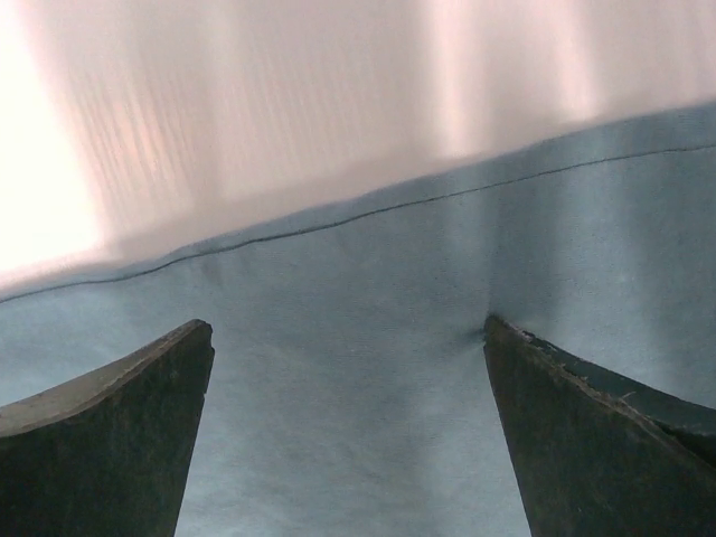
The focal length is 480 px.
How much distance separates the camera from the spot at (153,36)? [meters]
0.143 meters
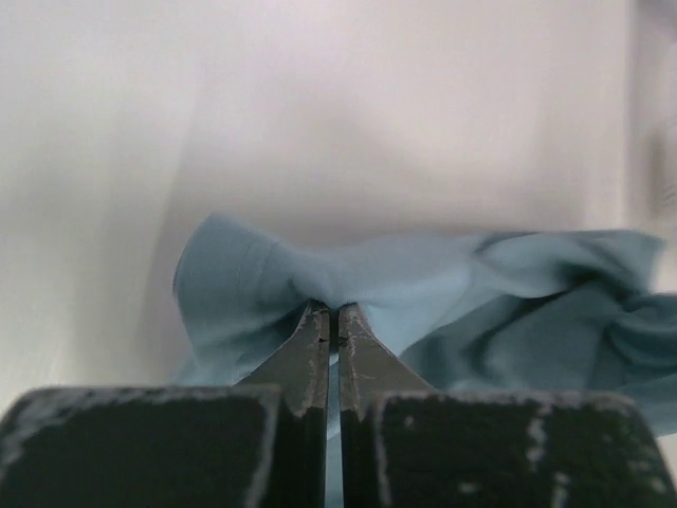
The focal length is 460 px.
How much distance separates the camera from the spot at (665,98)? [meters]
0.576 meters
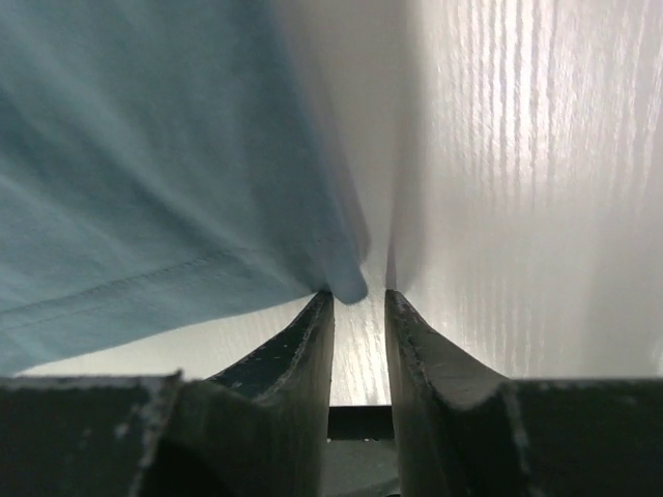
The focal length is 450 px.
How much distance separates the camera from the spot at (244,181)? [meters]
0.134 meters
